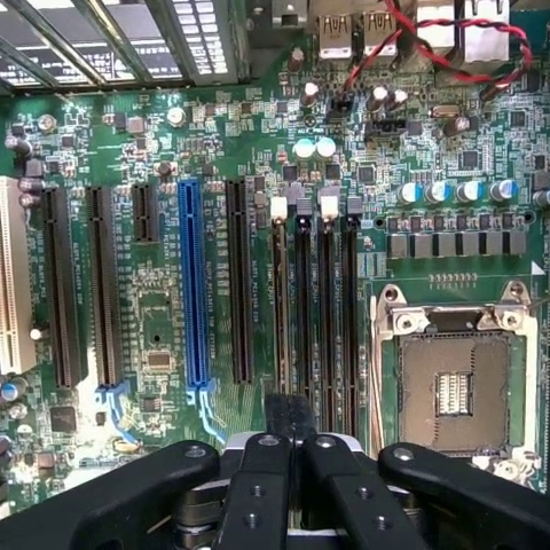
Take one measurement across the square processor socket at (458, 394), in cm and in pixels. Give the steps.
Actual size ≈ 4.8 cm
Edge pixels: (401, 394), (507, 394)
Size in pixels = 507 − 401 = 106 px
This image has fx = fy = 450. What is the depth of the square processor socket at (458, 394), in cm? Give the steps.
Distance = focal length × actual size / size in pixels = 450 × 4.8 / 106 = 20.4 cm
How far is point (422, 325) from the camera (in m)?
0.200
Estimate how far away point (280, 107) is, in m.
0.196
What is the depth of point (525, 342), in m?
0.203
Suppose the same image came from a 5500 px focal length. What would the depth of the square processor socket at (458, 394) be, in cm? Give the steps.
Distance = focal length × actual size / size in pixels = 5500 × 4.8 / 106 = 249.1 cm
